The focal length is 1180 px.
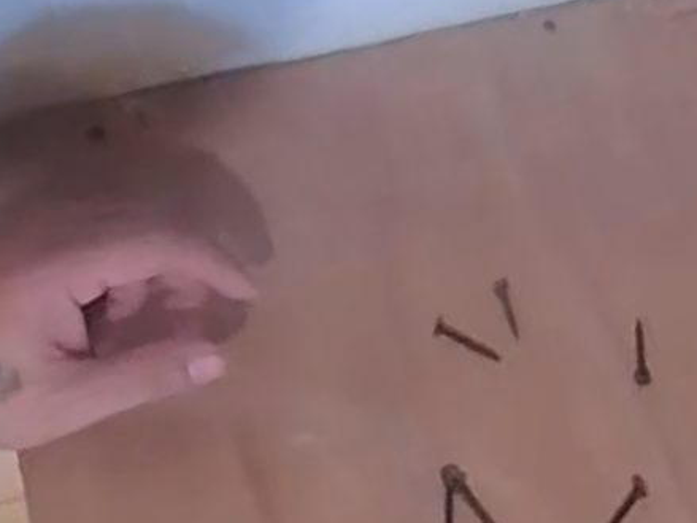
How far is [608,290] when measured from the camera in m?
0.524

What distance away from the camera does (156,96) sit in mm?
582

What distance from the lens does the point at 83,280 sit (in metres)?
0.461

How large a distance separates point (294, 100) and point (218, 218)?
0.071 m

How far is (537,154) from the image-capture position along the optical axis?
1.831 feet

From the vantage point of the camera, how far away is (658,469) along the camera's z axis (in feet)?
1.598

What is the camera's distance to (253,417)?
0.497 meters

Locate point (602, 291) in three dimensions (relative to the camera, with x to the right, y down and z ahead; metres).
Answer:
(0.114, 0.014, 0.524)

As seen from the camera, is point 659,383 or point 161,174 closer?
point 659,383

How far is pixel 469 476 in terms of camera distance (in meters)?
0.486

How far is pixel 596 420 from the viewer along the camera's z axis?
0.496 meters

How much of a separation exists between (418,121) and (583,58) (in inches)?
3.70

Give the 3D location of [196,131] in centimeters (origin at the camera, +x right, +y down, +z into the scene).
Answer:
(-7.2, -6.1, 56.6)

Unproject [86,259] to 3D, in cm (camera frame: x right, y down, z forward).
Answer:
(-10.1, 0.0, 46.2)

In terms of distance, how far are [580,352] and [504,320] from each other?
3.6cm

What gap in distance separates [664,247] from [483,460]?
0.135 meters

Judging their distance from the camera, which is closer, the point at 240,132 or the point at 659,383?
the point at 659,383

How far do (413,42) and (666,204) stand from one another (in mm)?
148

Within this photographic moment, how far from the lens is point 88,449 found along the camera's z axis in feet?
1.618
